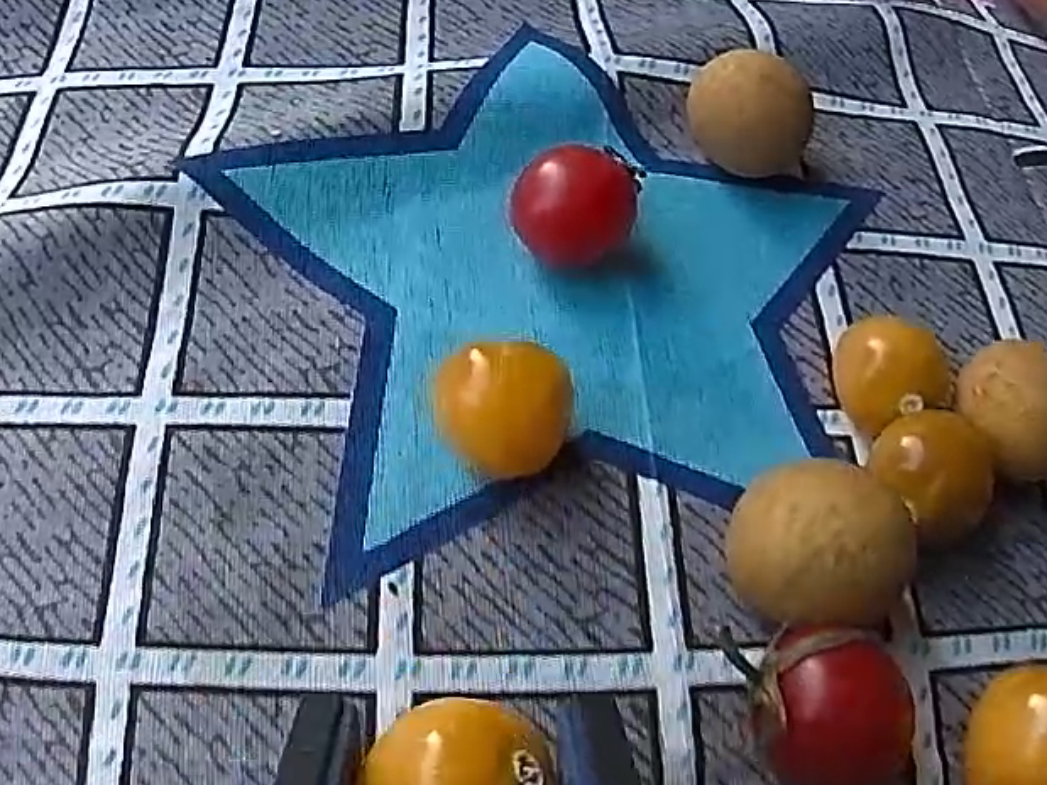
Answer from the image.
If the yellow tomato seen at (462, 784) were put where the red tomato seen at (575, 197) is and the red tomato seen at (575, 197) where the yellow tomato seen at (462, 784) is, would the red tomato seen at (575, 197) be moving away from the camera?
no
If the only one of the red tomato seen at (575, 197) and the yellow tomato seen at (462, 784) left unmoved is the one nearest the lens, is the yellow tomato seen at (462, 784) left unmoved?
yes
